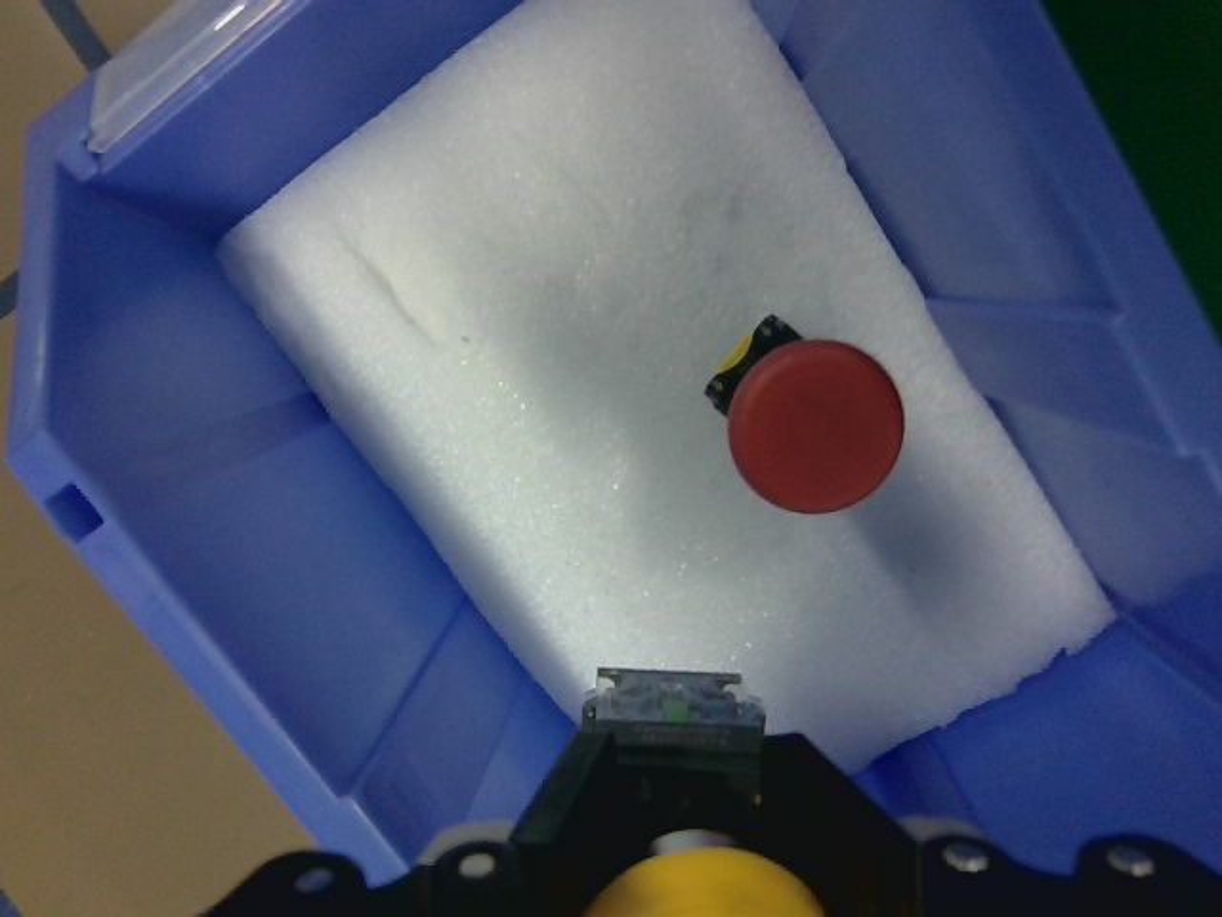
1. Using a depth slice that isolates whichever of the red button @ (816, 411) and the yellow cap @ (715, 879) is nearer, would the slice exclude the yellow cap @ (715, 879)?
No.
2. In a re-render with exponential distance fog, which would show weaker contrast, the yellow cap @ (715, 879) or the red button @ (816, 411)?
The red button.
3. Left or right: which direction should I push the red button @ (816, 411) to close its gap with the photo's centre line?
Left.
